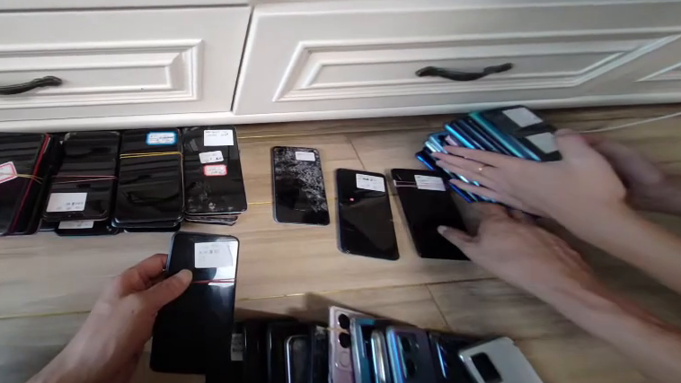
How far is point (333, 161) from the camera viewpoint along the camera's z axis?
1.642 ft

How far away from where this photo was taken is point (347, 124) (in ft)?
1.795

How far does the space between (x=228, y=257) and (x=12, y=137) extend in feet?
1.078

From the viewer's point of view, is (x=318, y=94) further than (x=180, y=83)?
Yes

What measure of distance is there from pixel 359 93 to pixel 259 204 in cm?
23.8

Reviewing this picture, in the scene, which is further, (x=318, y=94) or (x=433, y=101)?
(x=433, y=101)

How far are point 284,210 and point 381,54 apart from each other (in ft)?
0.930

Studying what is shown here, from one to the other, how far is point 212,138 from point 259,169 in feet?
0.370

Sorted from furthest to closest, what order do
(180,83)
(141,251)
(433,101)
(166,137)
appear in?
1. (433,101)
2. (141,251)
3. (166,137)
4. (180,83)

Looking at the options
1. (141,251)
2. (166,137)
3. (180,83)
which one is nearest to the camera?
(180,83)

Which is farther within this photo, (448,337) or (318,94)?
(448,337)

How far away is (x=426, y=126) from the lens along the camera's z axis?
2.009 feet

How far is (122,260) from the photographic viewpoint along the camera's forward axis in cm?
32.0

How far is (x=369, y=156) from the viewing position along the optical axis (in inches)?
21.09

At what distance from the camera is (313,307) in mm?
409

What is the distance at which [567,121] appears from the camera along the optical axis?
21.47 inches

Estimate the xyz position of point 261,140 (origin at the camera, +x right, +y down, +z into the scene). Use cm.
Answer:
(-11.7, -10.8, 46.6)

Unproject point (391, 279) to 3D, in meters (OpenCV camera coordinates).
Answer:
(0.052, 0.144, 0.465)

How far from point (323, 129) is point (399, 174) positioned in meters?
0.149

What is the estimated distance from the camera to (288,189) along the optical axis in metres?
0.443

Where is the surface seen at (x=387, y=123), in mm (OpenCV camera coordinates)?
(83, -164, 581)

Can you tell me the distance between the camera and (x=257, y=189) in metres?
0.426

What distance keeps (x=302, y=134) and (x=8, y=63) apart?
1.422 ft
